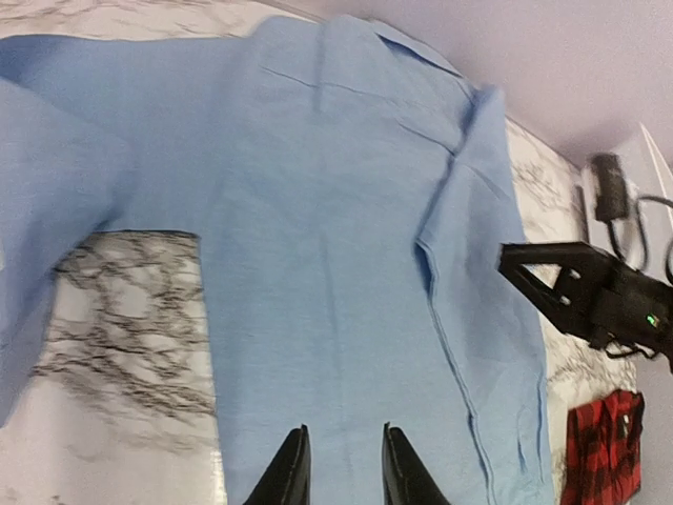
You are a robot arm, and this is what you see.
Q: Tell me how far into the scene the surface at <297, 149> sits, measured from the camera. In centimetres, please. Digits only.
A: 27.5
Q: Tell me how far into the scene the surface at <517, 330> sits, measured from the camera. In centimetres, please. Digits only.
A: 34.4
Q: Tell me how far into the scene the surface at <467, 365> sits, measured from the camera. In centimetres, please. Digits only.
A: 30.1
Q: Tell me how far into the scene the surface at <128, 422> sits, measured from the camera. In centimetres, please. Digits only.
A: 17.8
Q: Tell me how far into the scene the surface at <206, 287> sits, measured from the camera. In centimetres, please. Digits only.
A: 22.4
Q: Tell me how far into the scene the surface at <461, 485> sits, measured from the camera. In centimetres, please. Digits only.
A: 26.5
